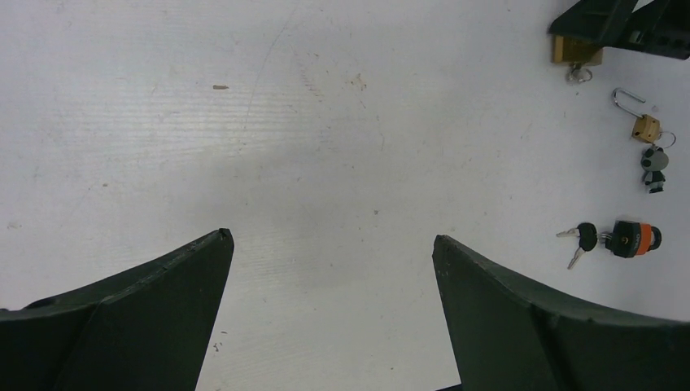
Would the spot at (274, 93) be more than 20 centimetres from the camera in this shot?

Yes.

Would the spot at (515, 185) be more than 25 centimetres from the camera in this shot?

Yes.

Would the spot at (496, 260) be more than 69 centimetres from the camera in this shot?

No.

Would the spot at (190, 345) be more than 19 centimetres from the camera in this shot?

No.

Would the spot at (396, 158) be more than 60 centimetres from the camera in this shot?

No.

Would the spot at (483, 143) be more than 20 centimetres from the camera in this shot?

Yes.

